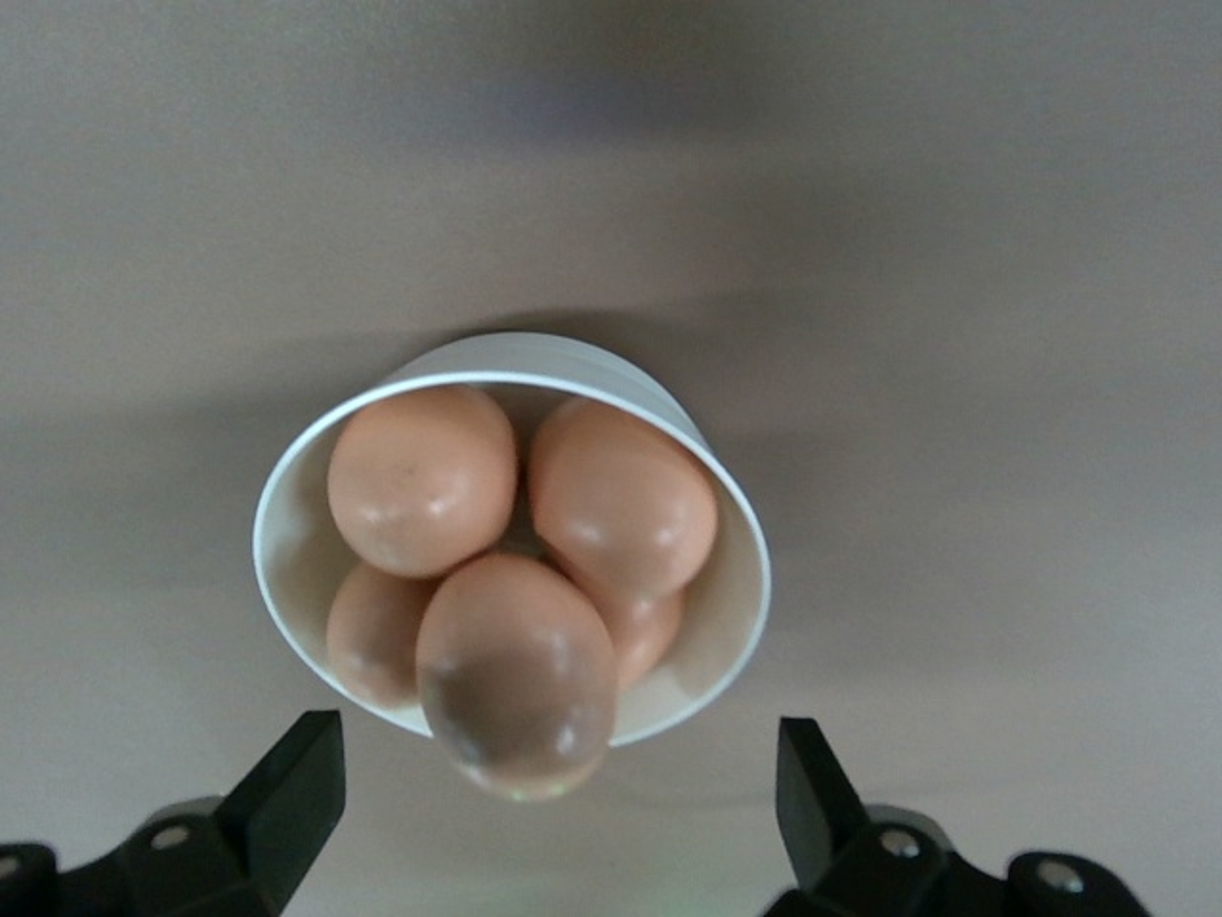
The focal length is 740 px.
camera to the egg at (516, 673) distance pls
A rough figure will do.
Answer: 0.15m
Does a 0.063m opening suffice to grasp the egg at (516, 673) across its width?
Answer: yes
